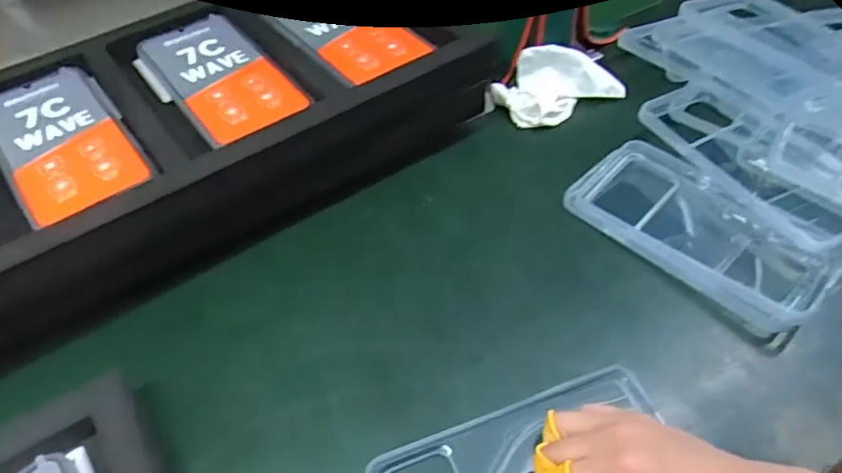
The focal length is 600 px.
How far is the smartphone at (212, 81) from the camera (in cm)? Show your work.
Edge pixels: (136, 49), (310, 104)
Physical span across the line of sight ≈ 13.9 cm
Span in the image = √((310 − 136)² + (104 − 49)²) = 182 px
Distance = focal length × physical span ÷ span in the image = 600 × 13.9 ÷ 182 = 45.8 cm
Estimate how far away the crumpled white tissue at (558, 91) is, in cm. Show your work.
Edge pixels: (492, 102), (595, 60)
Physical span across the line of sight ≈ 9.5 cm
Span in the image = √((595 − 492)² + (102 − 60)²) = 111 px
Distance = focal length × physical span ÷ span in the image = 600 × 9.5 ÷ 111 = 51.4 cm
